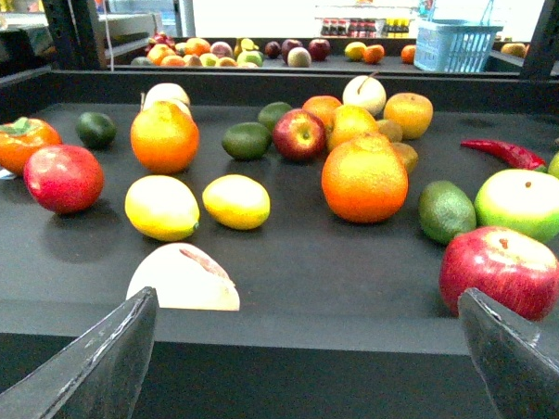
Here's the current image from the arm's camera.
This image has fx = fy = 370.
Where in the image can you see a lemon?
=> [162, 206]
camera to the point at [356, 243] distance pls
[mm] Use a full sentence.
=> The point at [356, 243] sits 405 millimeters from the camera.
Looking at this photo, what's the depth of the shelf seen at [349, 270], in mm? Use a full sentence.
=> The photo places the shelf seen at [349, 270] at a depth of 368 millimeters.
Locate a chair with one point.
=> There isn't a chair in this view.
